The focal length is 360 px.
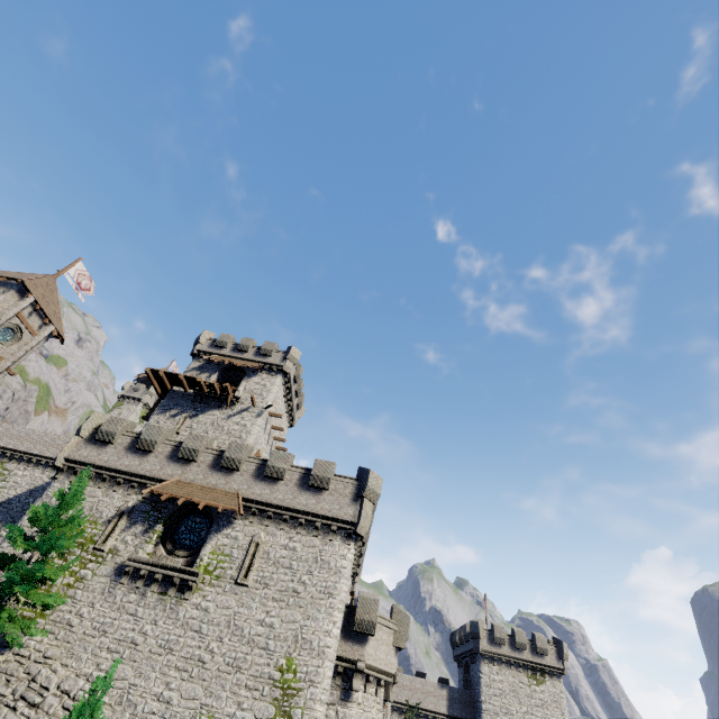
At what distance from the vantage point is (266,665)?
56.9 feet

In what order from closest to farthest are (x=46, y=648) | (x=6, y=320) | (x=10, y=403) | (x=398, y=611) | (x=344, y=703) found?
(x=46, y=648) < (x=344, y=703) < (x=398, y=611) < (x=6, y=320) < (x=10, y=403)

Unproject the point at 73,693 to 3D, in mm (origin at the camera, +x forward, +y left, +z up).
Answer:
(15953, 12688, -14831)

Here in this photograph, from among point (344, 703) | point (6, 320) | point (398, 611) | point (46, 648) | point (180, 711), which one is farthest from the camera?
point (6, 320)

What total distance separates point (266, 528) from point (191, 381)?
60.0ft

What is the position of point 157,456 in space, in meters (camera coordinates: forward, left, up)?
(24.06, 13.50, -6.50)

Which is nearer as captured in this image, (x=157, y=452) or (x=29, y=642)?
(x=29, y=642)

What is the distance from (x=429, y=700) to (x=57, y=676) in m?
42.6

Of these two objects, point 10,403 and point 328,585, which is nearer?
point 328,585

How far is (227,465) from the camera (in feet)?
77.4

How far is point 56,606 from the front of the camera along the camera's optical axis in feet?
60.5

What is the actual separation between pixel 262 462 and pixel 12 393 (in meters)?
81.1

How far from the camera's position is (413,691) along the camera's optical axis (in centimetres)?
4278

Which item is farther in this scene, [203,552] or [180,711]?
[203,552]

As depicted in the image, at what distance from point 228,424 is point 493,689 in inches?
1699

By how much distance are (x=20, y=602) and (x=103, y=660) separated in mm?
4678

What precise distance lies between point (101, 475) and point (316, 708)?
1832cm

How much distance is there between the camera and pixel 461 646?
48.8 metres

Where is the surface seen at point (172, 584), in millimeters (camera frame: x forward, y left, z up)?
(19172, 9975, -12012)

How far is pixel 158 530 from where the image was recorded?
21.1 meters

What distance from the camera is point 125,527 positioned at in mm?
21250

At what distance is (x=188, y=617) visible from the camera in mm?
18453

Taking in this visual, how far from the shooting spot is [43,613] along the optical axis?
18188mm
